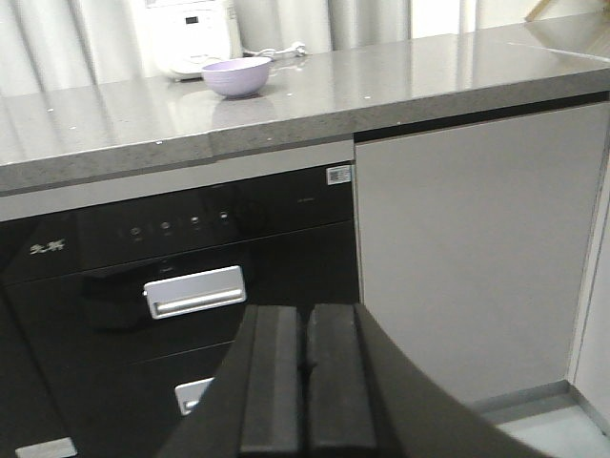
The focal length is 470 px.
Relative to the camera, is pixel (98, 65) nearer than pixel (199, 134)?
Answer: no
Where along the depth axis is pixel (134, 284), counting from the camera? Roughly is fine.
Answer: 809 millimetres
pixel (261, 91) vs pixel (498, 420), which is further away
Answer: pixel (498, 420)
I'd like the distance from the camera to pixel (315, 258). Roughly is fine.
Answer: 850 millimetres
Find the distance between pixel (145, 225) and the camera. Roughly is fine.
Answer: 772 millimetres
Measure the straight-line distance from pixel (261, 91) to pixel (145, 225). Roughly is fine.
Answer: 353 millimetres
